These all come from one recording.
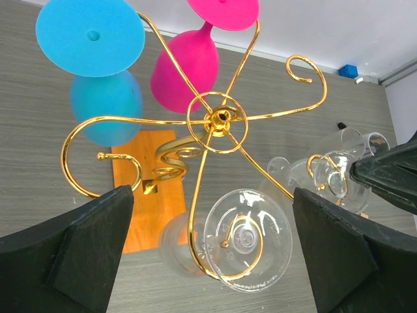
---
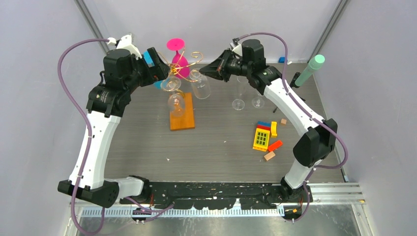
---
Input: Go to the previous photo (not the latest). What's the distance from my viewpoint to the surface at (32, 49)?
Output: 51.8 cm
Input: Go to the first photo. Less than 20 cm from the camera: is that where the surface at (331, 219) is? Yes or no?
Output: yes
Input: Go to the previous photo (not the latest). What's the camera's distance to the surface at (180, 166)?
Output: 37.5 cm
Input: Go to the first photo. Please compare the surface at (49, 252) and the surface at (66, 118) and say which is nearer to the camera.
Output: the surface at (49, 252)
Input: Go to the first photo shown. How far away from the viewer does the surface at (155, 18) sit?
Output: 60.9 cm
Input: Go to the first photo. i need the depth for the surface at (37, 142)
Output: 47.9 cm
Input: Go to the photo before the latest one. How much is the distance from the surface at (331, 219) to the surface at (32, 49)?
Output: 59.7 cm
